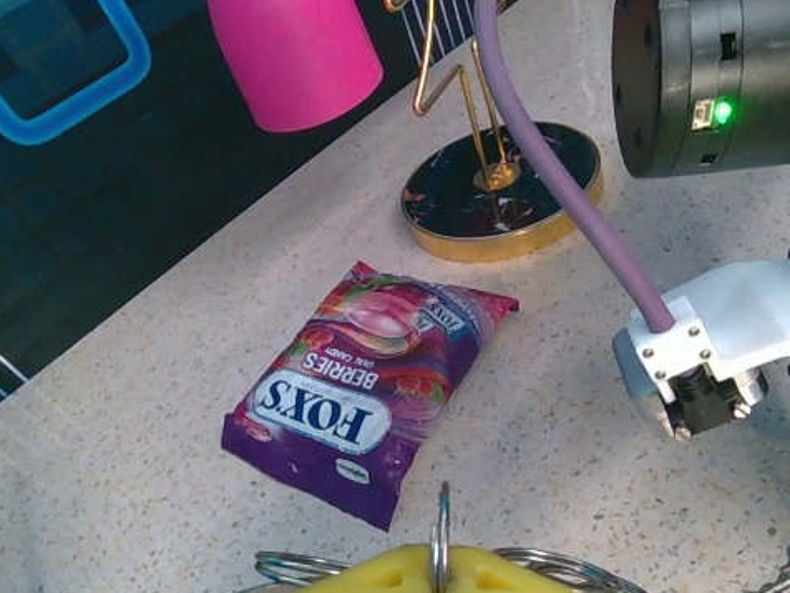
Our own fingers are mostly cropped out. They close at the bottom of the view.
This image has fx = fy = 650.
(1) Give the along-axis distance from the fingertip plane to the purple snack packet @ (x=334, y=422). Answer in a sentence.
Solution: Counting only the direction the gripper points, the purple snack packet @ (x=334, y=422) is ahead of the jaw tips by 23.7 centimetres.
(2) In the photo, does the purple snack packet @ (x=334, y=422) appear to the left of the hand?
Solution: Yes
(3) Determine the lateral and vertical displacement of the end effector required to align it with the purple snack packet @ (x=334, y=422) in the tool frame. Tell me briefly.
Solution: Go 6.0 centimetres to the left and 13.0 centimetres down.
